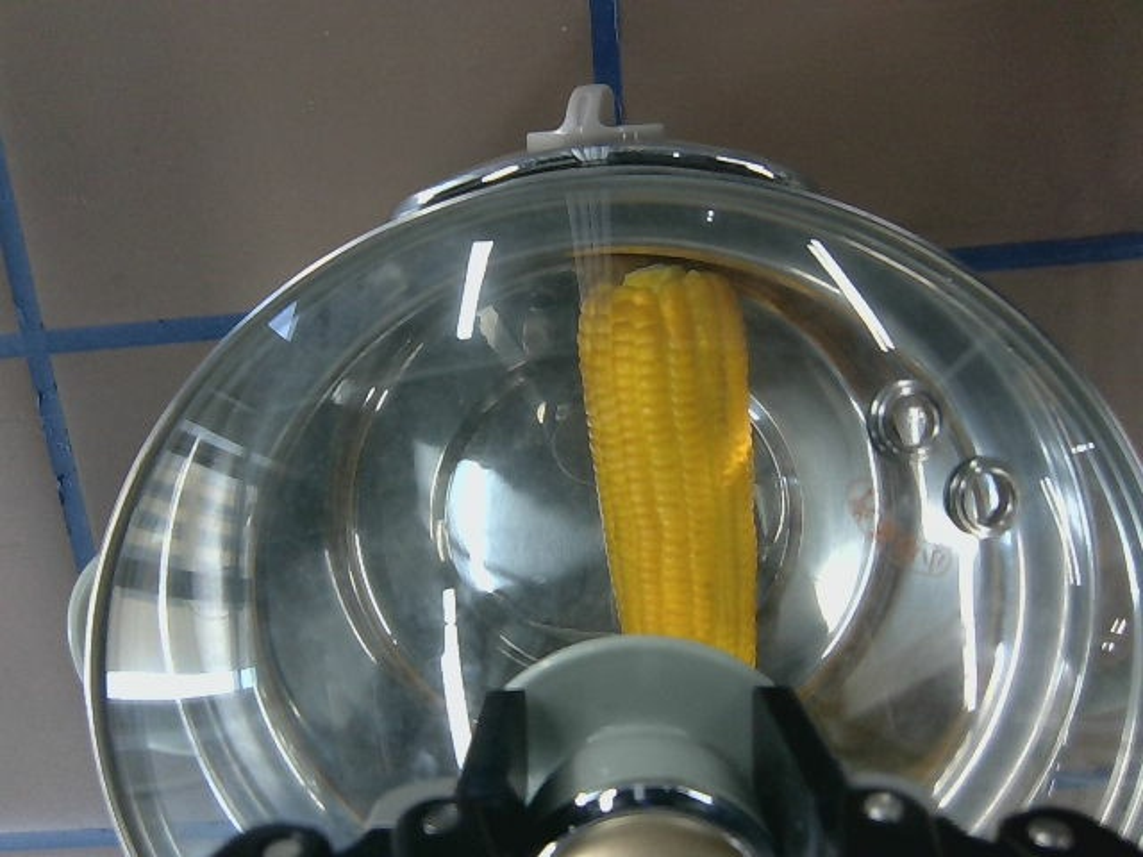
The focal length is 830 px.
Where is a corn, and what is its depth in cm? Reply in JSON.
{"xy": [661, 334], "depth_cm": 23.3}
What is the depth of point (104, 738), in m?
0.18
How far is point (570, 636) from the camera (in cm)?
29.7
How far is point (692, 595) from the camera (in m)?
0.25
